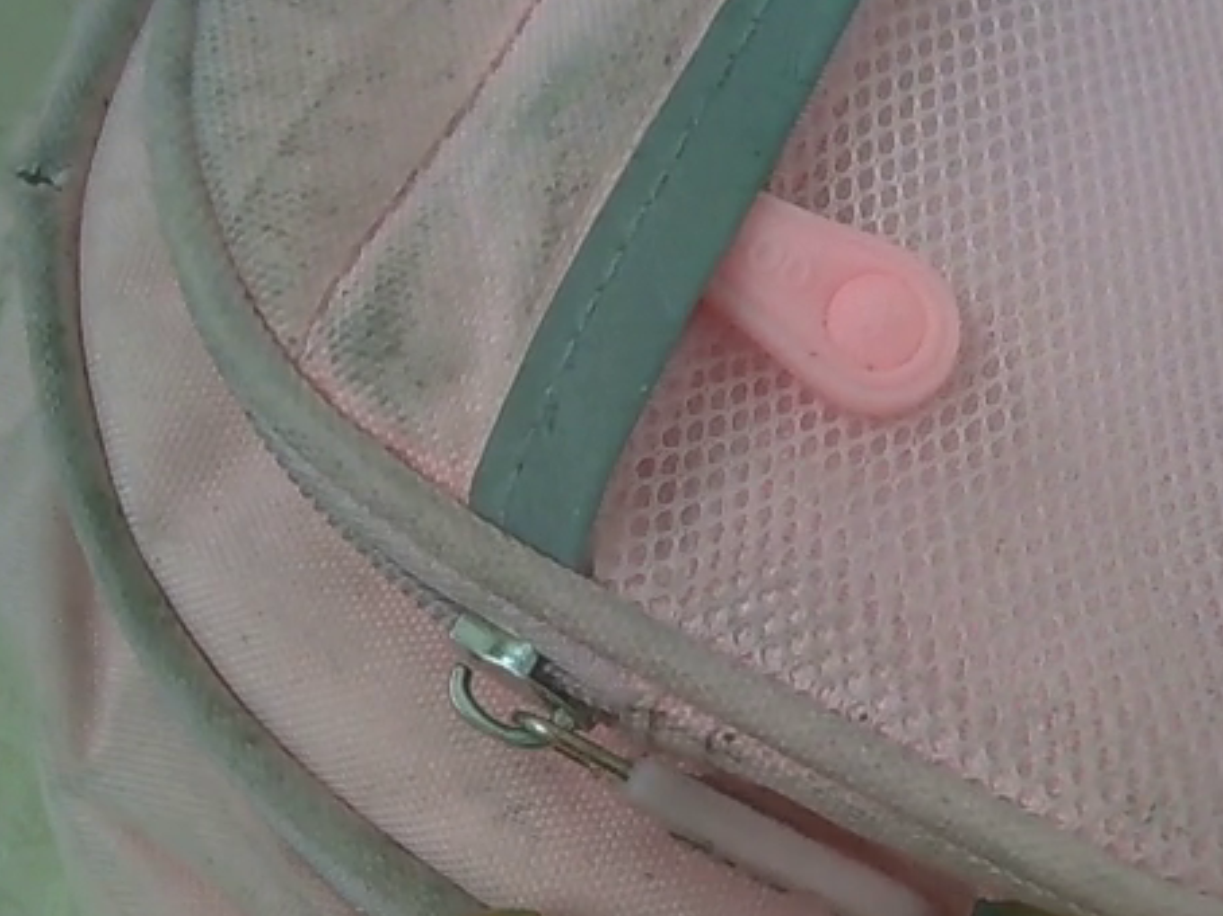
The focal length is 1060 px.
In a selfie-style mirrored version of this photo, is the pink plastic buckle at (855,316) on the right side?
no
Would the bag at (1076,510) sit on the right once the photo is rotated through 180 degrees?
no
